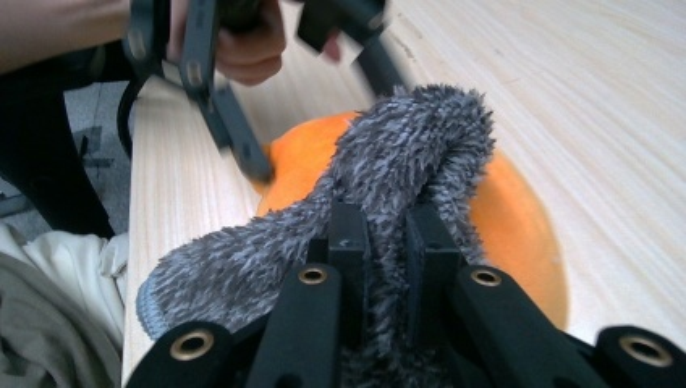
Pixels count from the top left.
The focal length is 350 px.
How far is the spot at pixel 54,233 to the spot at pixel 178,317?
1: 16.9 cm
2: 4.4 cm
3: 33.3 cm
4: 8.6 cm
3
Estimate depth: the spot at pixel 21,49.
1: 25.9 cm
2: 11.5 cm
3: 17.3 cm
1
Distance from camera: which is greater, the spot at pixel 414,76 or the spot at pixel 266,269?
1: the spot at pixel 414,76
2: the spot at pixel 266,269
1
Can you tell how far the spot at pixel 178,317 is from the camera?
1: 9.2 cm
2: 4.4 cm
1
